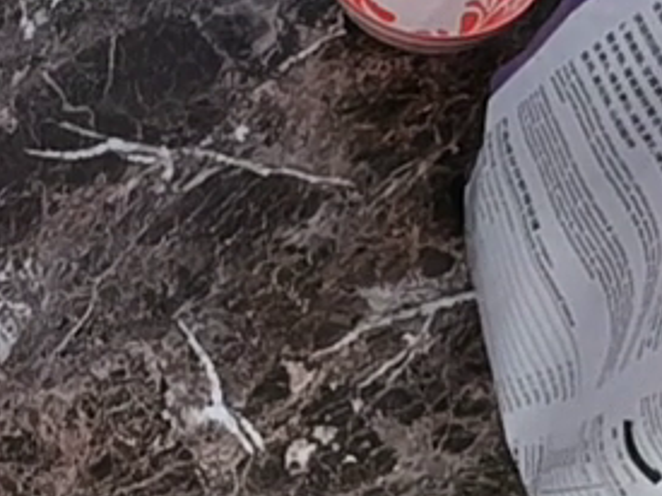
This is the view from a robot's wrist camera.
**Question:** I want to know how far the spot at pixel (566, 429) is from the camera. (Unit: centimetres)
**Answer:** Looks like 24.3 cm.

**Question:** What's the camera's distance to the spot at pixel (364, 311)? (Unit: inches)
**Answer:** Depth: 15.2 in.

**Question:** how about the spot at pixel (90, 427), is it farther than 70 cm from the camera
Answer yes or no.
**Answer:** No

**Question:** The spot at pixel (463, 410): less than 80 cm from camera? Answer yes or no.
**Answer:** Yes

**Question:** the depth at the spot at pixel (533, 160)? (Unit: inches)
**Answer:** Depth: 9.4 in.

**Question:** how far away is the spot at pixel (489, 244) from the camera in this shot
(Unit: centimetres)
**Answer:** 27.7 cm from the camera.

